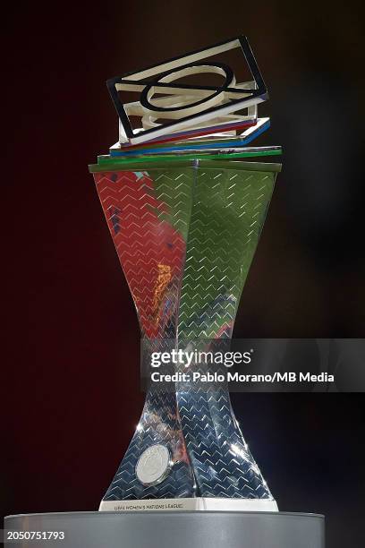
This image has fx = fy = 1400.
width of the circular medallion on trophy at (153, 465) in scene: 0.07 m
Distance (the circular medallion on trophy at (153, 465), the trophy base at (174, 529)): 0.16 m
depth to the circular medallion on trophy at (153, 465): 2.09 m
